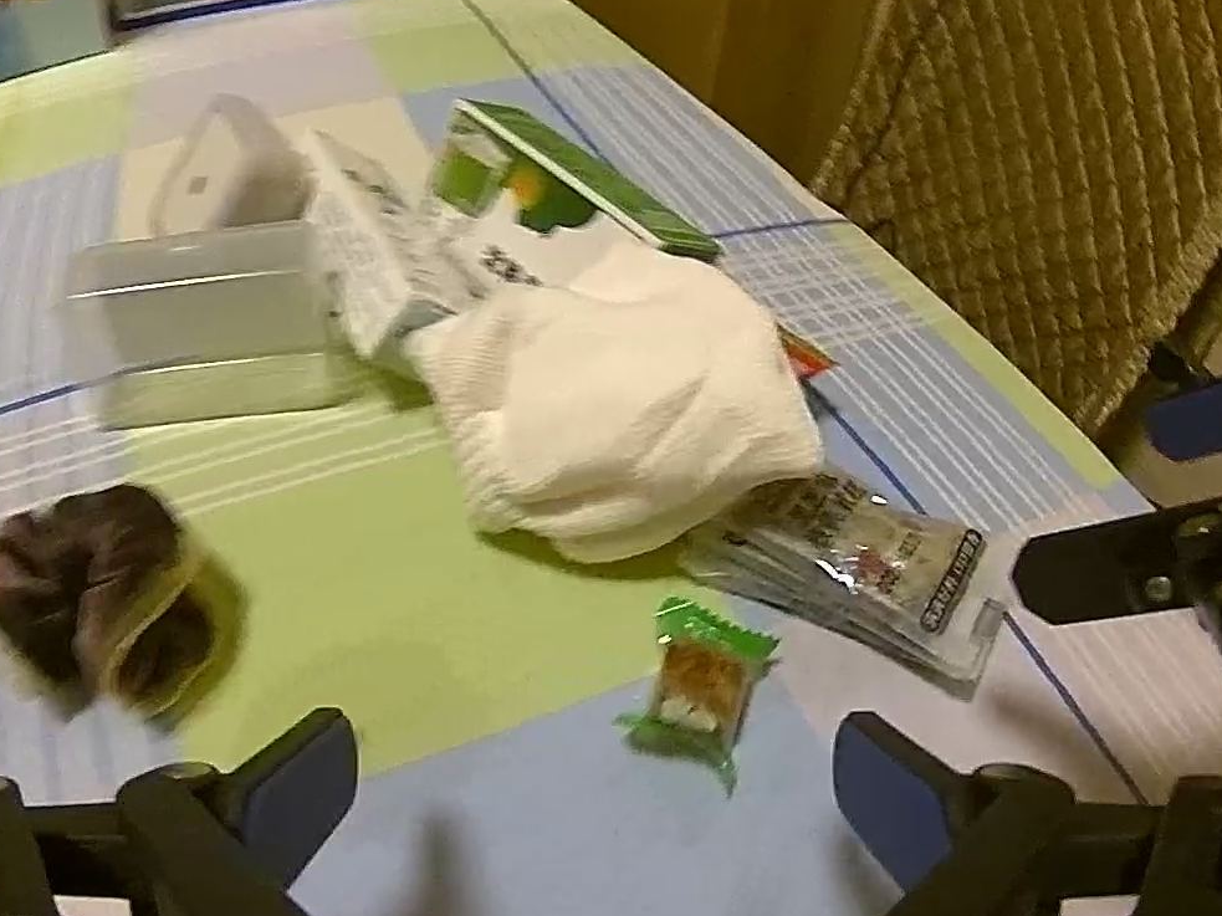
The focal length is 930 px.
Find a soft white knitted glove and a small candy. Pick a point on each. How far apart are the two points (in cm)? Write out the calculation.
Soft white knitted glove: pixel (611, 408), depth ≈ 24.5 cm
Small candy: pixel (715, 661), depth ≈ 22.9 cm
Difference across the image ≈ 7.0 cm
Depth difference = 24.5 - 22.9 = 1.6 cm
Total distance = √(difference across the image² + depth difference²) = √(7.0² + 1.6²) = 7.2 cm
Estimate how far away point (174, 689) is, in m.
0.21
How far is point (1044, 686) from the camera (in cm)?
24.6
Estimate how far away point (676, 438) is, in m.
0.24
